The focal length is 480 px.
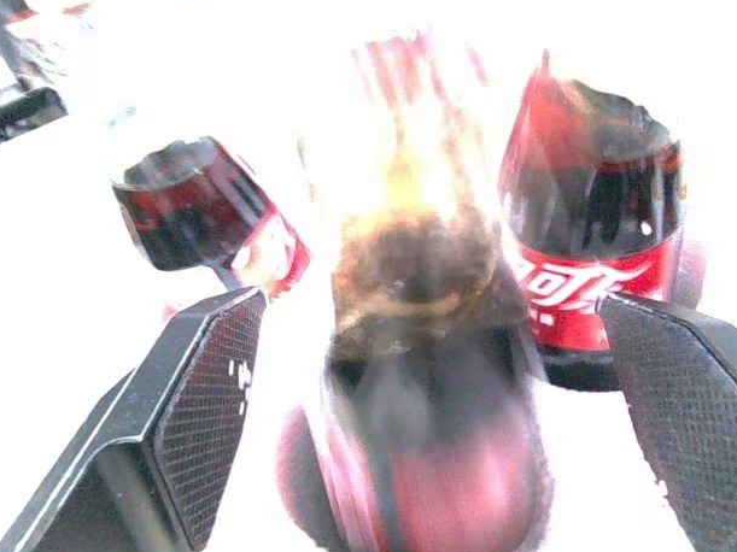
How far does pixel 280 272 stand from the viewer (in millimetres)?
169

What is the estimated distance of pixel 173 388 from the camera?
0.063 meters

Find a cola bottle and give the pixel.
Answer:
(428, 389)

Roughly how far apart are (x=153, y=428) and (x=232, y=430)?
2.3 centimetres

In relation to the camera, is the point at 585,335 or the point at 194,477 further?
the point at 585,335

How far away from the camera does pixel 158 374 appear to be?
0.212ft

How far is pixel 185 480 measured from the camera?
0.207 feet

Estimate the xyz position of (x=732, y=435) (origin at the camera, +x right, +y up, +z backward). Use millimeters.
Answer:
(48, -21, -63)

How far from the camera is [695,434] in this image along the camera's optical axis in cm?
7.0

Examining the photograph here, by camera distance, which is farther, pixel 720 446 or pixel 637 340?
pixel 637 340

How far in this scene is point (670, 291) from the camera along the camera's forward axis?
137 millimetres

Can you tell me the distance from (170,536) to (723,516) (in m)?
0.075

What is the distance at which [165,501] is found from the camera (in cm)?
6.0

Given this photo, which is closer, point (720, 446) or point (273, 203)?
point (720, 446)

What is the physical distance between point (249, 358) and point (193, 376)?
0.024m

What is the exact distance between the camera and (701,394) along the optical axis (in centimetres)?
6.9

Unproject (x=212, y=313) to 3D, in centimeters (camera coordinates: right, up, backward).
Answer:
(-2.6, -0.6, -7.8)
